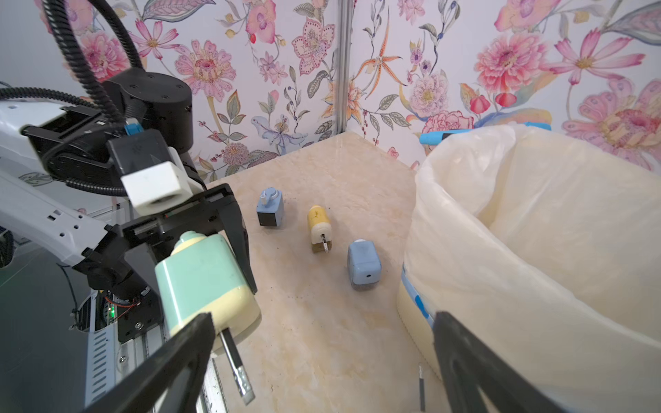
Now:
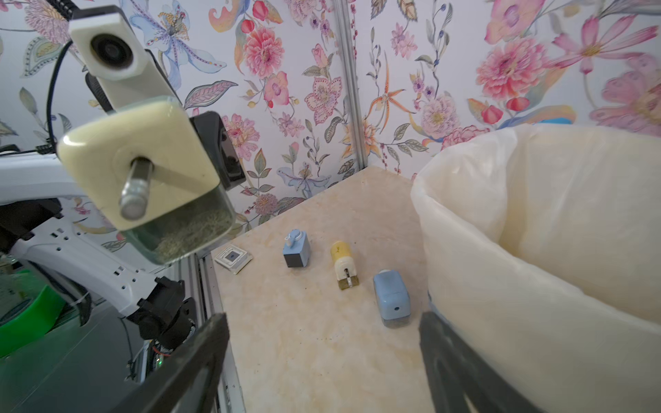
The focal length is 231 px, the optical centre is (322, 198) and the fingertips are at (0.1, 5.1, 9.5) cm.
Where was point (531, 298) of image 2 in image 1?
[524, 293]
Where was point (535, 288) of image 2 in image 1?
[532, 287]
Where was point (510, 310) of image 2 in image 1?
[498, 299]
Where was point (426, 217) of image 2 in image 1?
[430, 203]
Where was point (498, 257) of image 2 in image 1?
[503, 254]
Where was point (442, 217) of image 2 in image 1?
[450, 207]
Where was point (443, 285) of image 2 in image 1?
[426, 264]
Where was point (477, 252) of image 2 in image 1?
[482, 246]
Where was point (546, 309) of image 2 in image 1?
[535, 304]
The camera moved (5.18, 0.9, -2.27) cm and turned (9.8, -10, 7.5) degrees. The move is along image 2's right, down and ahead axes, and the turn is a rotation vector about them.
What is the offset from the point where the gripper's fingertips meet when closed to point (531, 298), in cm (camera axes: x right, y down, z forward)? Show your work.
Match in image 1: (524, 293)
Lens distortion: small
With the camera's turn undone = (524, 293) rotated by (-9.8, 10, -7.5) degrees = (654, 331)
Shift in x = 654 - 531 = 123 px
Pixels from centre = 654 - 322 = 332 px
Depth = (focal length · move right - pixels from centre · move ahead) / shift = (231 · 5.18 - 332 · (-2.27)) / 123 = (1196.58 - (-753.64)) / 123 = 1950.22 / 123 = 15.9 cm
Right of the camera ≈ 14.4 cm
Down from the camera ≈ 6.5 cm
From the fingertips = (right, down, depth) - fingertips = (14.4, 6.5, 15.9) - (0.1, 5.1, 9.5) = (14.3, 1.4, 6.4) cm
Between the fingers? no
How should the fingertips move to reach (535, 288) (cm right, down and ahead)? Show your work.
Match in image 1: (532, 287)
Lens distortion: small
With the camera's turn undone = (532, 287) rotated by (-9.8, 10, -7.5) degrees = (663, 321)
Shift in x = 663 - 535 = 128 px
Pixels from centre = 663 - 322 = 341 px
Depth = (focal length · move right - pixels from centre · move ahead) / shift = (231 · 5.18 - 341 · (-2.27)) / 128 = (1196.58 - (-774.07)) / 128 = 1970.65 / 128 = 15.4 cm
Right of the camera ≈ 14.2 cm
Down from the camera ≈ 5.6 cm
From the fingertips = (right, down, depth) - fingertips = (14.2, 5.6, 15.4) - (0.1, 5.1, 9.5) = (14.1, 0.5, 5.9) cm
Between the fingers? no
